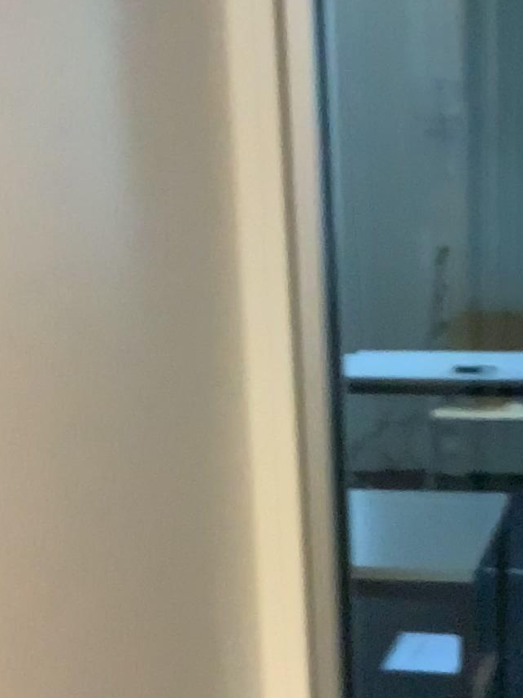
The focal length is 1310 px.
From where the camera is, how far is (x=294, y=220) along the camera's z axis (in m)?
1.62

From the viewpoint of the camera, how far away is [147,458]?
138cm

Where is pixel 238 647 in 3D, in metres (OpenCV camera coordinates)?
(-0.03, 0.38, 1.65)

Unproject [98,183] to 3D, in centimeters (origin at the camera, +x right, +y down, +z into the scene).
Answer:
(-15, -15, 127)

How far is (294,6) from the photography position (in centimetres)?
159

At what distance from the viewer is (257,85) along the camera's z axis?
5.22ft

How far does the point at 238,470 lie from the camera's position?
1636 mm

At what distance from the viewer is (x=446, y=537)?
300 centimetres

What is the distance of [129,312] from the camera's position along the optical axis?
133cm

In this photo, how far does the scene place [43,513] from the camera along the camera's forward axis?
1158 millimetres

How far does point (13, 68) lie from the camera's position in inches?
43.8
